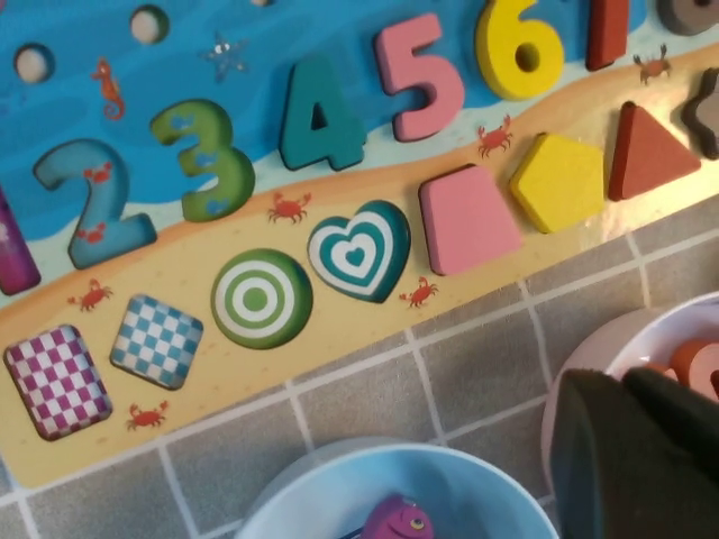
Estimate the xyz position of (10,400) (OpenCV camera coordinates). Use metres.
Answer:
(-0.112, 0.039, 0.220)

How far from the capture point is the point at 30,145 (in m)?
0.217

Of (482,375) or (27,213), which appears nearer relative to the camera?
(27,213)

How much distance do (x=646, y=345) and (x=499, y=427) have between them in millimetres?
66

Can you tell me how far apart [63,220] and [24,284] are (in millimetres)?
24

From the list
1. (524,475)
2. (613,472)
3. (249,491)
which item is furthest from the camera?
(524,475)

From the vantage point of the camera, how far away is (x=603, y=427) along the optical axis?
0.298 ft

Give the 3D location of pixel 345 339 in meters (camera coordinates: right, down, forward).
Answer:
(-0.006, 0.022, 0.243)

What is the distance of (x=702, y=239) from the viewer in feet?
0.894

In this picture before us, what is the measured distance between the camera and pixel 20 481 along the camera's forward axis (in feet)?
0.731

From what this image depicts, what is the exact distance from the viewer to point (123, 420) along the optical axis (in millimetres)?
228

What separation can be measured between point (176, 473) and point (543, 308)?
0.146m

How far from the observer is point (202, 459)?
23.8 cm

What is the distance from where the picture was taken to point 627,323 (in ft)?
0.830

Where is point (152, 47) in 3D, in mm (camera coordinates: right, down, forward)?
(-67, -74, 222)

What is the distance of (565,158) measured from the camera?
0.246 metres

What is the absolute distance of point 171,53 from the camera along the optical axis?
0.224m

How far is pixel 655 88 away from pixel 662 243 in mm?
59

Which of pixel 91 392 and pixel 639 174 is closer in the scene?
pixel 91 392

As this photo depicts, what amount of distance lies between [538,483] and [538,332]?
0.059 meters

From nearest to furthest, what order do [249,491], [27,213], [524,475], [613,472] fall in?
[613,472] < [27,213] < [249,491] < [524,475]

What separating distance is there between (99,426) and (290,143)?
0.113 m

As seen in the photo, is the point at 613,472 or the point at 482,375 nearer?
the point at 613,472
